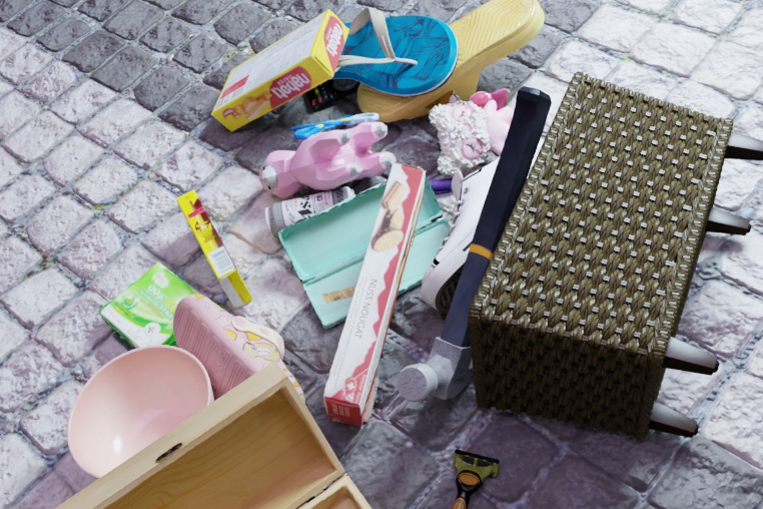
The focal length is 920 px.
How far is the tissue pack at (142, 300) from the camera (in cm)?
105.4
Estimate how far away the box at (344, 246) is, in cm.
105.1
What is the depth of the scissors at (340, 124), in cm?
116.7
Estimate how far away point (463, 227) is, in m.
0.97
